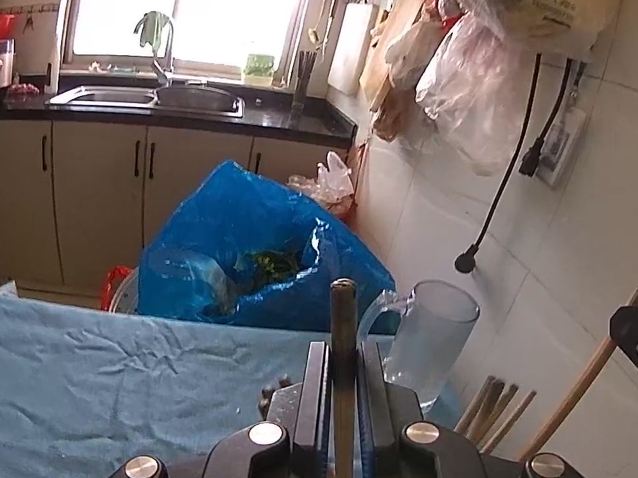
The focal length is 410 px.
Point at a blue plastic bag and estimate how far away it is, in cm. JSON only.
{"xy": [240, 215], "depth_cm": 73.7}
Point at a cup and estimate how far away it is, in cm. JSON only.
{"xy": [440, 315], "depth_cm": 40.5}
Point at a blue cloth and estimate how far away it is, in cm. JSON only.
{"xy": [27, 401], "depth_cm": 31.3}
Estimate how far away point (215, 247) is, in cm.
72.9
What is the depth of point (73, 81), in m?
1.430
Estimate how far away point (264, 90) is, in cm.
173.6
